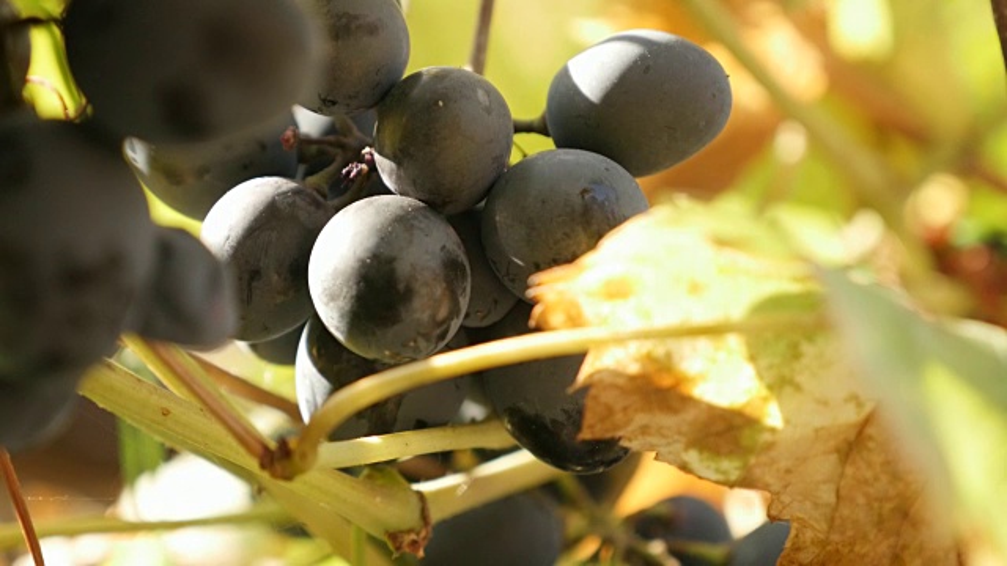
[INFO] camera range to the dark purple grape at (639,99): 19.5 cm
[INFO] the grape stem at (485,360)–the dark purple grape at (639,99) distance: 4.0 cm
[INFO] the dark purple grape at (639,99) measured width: 1.6 cm
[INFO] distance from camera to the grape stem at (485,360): 17.2 cm
